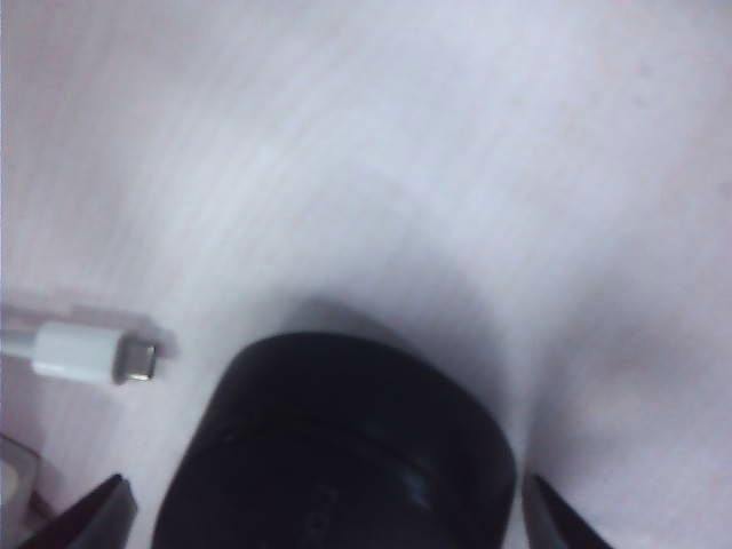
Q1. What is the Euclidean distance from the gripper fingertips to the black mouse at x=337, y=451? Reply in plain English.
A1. The black mouse at x=337, y=451 lies roughly 2.0 centimetres from the fingertips.

